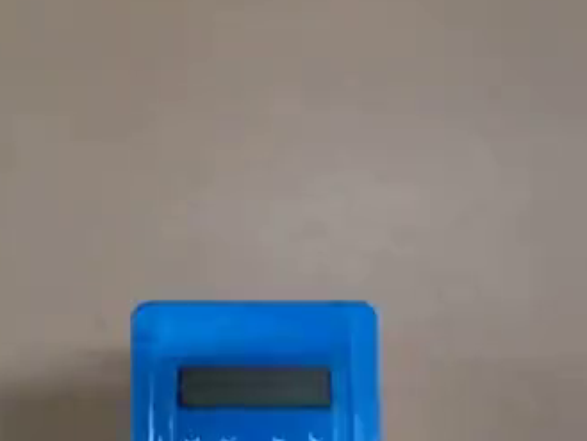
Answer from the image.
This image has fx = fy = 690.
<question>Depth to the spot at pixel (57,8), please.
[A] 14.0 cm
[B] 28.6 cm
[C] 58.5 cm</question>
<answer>B</answer>
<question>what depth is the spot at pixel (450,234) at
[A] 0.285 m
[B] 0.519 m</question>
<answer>A</answer>
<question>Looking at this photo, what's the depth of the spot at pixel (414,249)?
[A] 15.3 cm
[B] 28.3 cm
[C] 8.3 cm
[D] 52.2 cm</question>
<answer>B</answer>
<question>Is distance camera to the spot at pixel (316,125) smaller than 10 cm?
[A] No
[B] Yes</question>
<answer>A</answer>
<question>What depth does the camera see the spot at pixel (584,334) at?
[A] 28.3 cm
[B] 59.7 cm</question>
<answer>A</answer>
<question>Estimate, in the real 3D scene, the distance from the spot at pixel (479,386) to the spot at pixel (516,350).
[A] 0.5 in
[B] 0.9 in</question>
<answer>B</answer>
